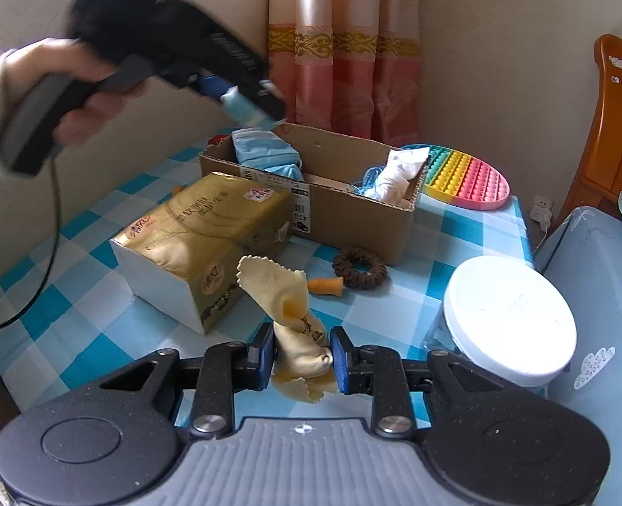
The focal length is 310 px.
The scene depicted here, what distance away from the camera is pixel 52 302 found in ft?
0.76

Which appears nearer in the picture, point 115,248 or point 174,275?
point 174,275

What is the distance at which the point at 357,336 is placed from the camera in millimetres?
231

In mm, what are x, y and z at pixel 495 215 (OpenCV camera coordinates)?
(258, -53, 385)

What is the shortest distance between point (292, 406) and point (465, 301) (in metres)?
0.13

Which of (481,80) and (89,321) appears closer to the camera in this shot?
(89,321)

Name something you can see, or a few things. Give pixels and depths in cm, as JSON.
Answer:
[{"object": "orange earplug", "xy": [327, 286], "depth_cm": 25.4}, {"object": "checked tablecloth", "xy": [82, 266], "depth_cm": 27.5}, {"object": "cardboard box", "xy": [357, 206], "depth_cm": 26.7}, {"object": "blue mask pack", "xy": [264, 154], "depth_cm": 35.7}, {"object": "crumpled yellow cloth", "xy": [291, 308], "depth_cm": 12.1}, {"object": "gold tissue pack", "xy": [205, 240], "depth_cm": 21.5}]

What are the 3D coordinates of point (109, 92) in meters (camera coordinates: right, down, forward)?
(-0.122, -0.099, 0.145)

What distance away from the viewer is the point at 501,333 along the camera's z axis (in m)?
0.15

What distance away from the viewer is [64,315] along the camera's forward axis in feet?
0.73

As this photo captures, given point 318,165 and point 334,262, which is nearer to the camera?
point 334,262

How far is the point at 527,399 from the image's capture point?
0.183ft

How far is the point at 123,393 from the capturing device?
6.0 cm

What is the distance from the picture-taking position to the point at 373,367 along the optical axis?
91 mm

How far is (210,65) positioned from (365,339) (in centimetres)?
21.7

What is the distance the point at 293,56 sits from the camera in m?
0.59

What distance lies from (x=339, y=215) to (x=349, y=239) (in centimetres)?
2.6

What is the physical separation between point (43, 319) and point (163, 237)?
0.16m
